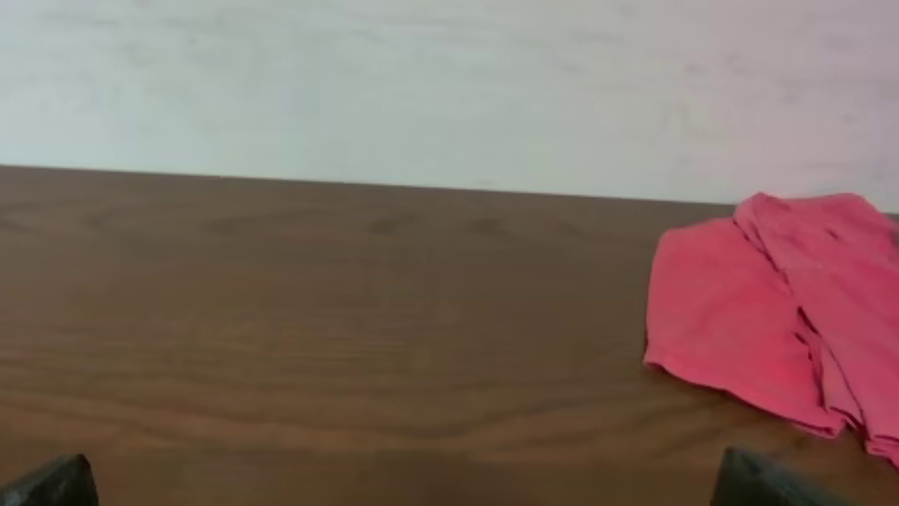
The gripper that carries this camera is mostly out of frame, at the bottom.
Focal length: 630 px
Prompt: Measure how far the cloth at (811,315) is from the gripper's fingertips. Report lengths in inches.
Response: approx 17.7 inches

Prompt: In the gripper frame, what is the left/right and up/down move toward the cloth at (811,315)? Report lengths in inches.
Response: right 11.3 inches, then down 5.4 inches

